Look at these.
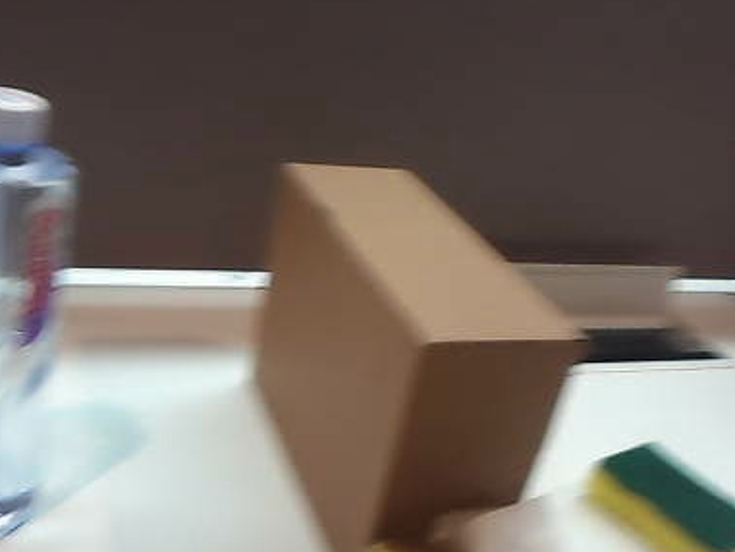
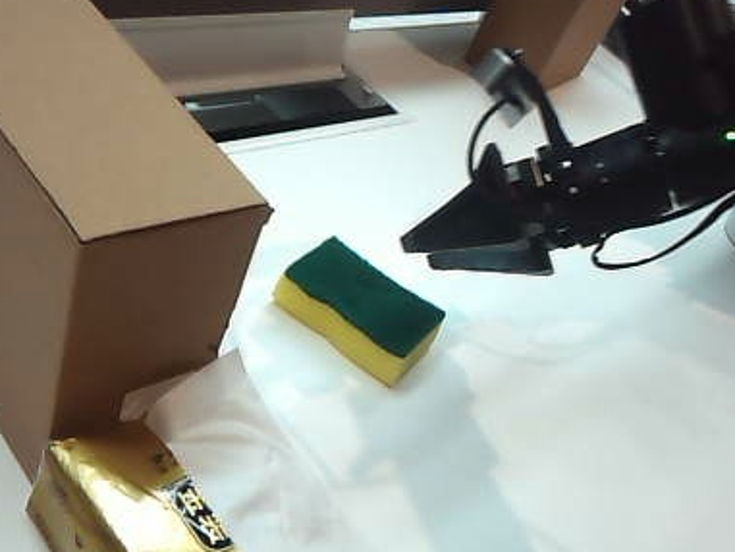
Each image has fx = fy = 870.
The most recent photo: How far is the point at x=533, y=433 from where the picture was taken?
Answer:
23.8 inches
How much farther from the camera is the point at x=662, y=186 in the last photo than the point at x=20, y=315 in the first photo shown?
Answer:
4.3 inches
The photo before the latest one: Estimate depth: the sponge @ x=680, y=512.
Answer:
23.1 inches
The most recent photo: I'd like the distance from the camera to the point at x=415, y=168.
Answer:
32.4 inches
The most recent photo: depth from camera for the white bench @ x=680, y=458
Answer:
25.4 inches
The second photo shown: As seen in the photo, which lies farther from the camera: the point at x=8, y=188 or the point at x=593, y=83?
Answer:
the point at x=593, y=83
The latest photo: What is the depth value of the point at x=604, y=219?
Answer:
20.9 inches
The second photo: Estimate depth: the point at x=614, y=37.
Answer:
49.5 inches
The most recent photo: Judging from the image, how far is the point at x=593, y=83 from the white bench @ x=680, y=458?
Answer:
25.1 inches
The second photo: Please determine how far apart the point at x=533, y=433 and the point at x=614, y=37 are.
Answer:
32.0 inches
